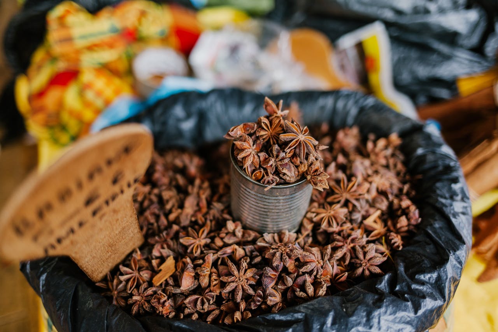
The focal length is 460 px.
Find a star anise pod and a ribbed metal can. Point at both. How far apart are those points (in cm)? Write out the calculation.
Star anise pod: pixel (239, 280), depth ≈ 32.6 cm
Ribbed metal can: pixel (268, 202), depth ≈ 32.6 cm
Difference in the image plane ≈ 5.9 cm
Depth difference = 32.6 - 32.6 = 0.0 cm
Straight-line distance = √(difference in the image plane² + depth difference²) = √(5.9² + 0.0²) = 5.9 cm
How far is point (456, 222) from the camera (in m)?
0.351
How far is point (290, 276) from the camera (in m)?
0.330
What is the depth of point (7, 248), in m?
0.251
